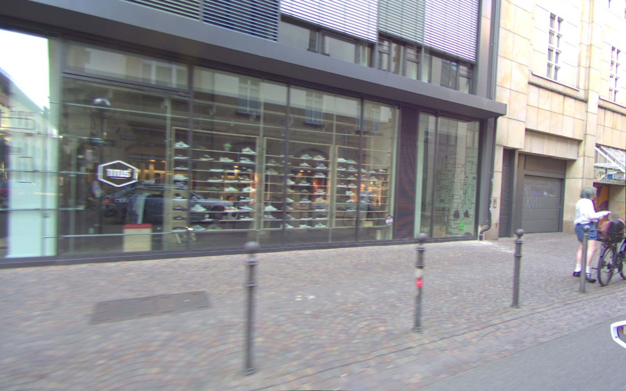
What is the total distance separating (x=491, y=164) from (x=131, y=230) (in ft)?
34.2

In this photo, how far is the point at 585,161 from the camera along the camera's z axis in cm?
1379

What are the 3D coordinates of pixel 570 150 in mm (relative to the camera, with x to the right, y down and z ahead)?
(10962, -1970, 13777)

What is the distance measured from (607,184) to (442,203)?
1203cm

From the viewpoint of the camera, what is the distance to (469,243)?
9.14 metres

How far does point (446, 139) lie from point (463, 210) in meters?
2.56

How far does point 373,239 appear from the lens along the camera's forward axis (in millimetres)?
8532

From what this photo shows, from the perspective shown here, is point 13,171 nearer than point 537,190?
Yes

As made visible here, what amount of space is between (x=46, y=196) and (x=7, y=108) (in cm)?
149

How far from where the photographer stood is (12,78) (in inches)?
210

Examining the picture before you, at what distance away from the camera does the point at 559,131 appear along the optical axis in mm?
12932

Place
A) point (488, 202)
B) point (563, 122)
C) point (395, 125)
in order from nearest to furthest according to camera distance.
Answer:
point (395, 125), point (488, 202), point (563, 122)

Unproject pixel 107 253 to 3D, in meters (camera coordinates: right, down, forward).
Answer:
(-3.70, 0.96, 5.72)

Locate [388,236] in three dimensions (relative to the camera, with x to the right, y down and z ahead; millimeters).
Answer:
(2056, 1031, 9024)

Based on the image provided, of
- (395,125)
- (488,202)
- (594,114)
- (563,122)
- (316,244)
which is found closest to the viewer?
(316,244)

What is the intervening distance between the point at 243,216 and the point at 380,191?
3.86 metres

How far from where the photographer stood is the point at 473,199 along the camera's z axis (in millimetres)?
10649

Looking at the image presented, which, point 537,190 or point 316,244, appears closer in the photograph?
point 316,244

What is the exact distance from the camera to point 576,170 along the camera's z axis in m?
13.8

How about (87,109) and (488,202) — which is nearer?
(87,109)

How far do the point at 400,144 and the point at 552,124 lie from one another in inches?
315

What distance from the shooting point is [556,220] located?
47.5 ft

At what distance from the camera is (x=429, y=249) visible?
790cm
